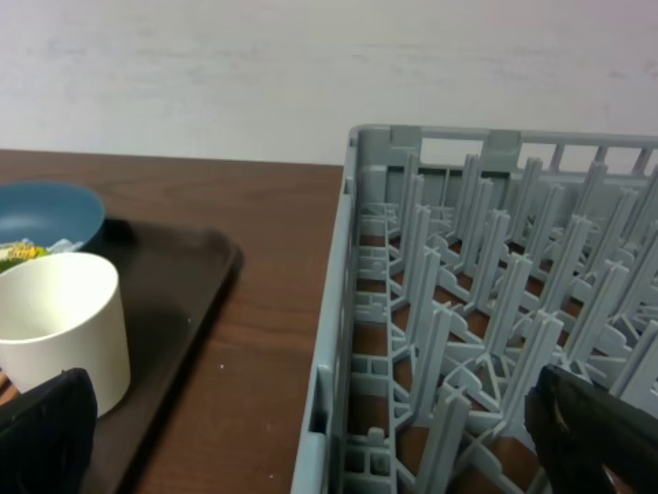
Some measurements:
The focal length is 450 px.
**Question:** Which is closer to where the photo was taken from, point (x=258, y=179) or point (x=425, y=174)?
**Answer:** Point (x=425, y=174).

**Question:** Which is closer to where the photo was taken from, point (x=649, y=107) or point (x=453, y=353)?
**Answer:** Point (x=453, y=353).

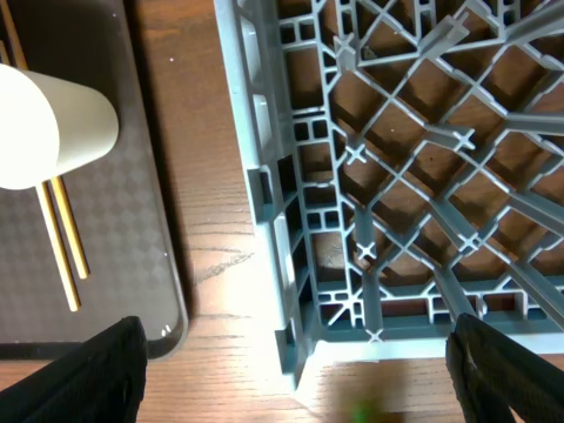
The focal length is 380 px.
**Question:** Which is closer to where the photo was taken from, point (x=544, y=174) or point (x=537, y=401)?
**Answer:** Point (x=537, y=401).

